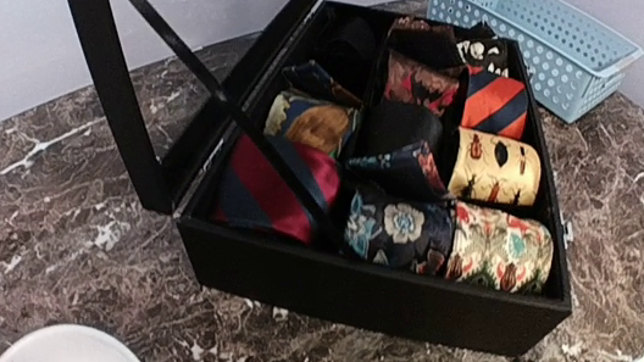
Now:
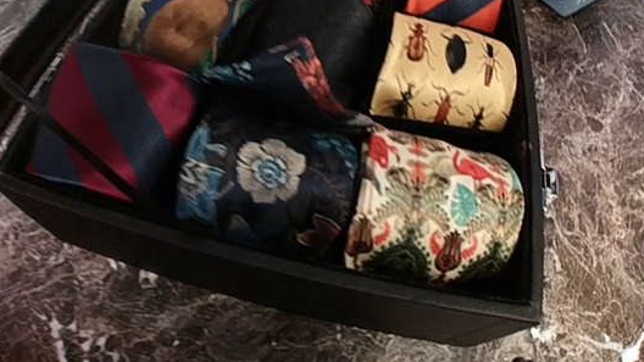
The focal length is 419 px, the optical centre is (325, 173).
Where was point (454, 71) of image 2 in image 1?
[500, 165]
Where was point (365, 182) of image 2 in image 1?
[457, 231]
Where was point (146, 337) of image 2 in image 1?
[281, 356]
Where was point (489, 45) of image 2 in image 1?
[521, 147]
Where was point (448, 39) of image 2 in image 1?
[495, 144]
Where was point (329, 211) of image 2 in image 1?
[439, 247]
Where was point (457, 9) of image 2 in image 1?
[496, 122]
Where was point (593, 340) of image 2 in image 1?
[608, 354]
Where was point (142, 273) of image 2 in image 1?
[275, 310]
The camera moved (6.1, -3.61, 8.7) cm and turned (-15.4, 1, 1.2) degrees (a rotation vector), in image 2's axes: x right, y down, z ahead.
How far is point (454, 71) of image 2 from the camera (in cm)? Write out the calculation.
In image 1: (500, 165)
Lens distortion: too large to triangulate
Estimated depth ≈ 19.6 cm
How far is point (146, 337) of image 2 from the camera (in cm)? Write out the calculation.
In image 1: (281, 356)
Lens distortion: too large to triangulate
Estimated depth ≈ 19.3 cm
